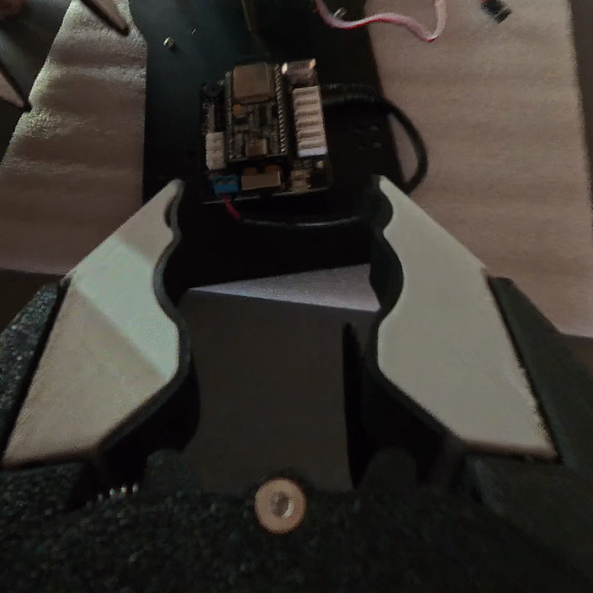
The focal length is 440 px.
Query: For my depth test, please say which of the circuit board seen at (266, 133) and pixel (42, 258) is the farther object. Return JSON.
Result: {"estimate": "pixel (42, 258)"}
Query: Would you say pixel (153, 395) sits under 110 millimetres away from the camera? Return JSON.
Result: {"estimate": true}
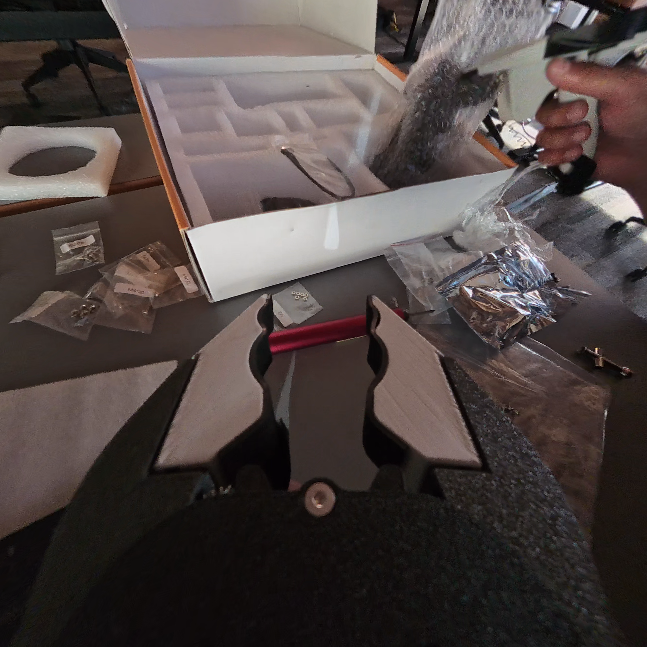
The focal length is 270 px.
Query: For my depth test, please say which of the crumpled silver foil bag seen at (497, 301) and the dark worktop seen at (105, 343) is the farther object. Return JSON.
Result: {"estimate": "crumpled silver foil bag"}
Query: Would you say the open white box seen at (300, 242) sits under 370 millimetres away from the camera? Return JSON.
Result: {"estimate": true}
